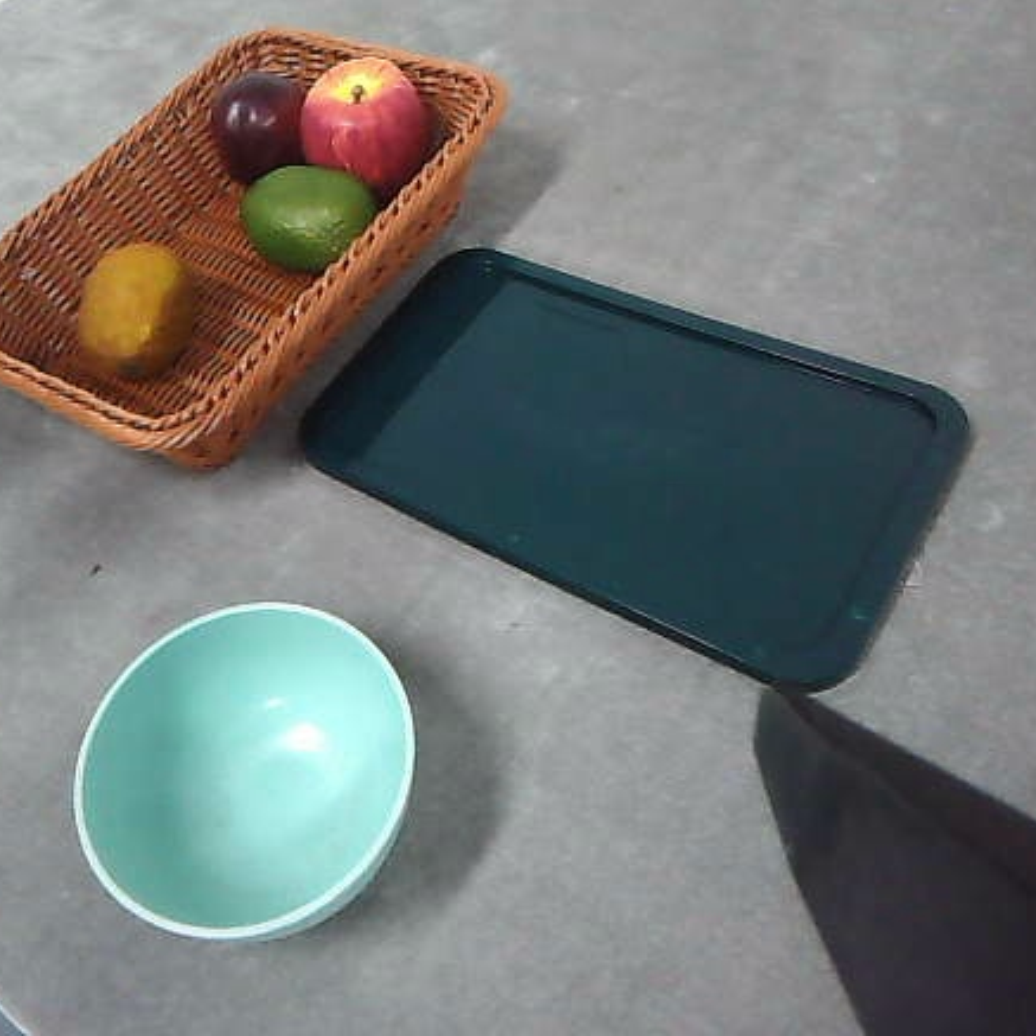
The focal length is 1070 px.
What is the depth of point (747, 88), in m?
0.630
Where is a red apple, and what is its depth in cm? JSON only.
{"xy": [366, 119], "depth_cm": 55.4}
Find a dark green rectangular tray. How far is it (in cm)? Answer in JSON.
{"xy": [641, 456], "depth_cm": 47.8}
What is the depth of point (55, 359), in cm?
58.2
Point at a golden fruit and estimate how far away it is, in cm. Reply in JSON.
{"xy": [136, 307], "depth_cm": 52.6}
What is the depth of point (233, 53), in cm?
64.2
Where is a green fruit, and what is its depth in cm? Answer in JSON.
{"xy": [309, 216], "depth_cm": 54.1}
